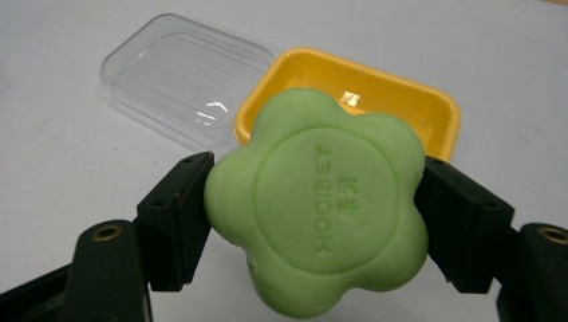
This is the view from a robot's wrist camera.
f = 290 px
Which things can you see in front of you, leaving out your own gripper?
I can see a green flower-shaped bar of soap, a yellow dish and a clear lid on a pale surface.
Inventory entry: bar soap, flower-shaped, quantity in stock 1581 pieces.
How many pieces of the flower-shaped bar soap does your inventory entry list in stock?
1581 pieces.
Work out how far the green soap at (319, 207) is from the camera's viewpoint.
Depth: 72 mm.
Depth-wise, the point at (346, 61) or the point at (267, 134): which comes first?
The closer one is the point at (267, 134).
Measure how much further back the point at (528, 154) is relative to the point at (196, 283).
35 mm, approximately.
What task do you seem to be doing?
I seem to be moving a bar of soap into or out of its open dish.
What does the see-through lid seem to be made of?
Clear plastic.
